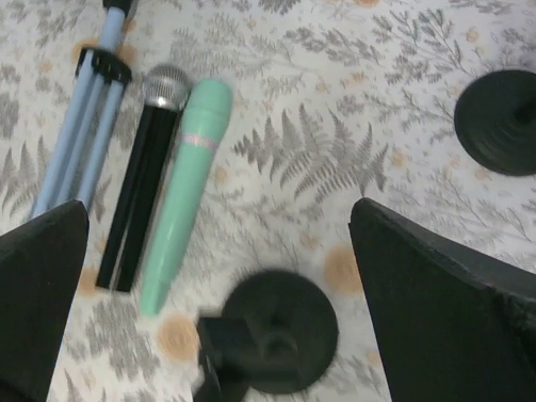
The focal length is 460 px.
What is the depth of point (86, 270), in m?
0.462
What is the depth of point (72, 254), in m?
0.133
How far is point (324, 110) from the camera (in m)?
0.483
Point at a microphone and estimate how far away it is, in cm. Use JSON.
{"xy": [208, 109], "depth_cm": 45.7}
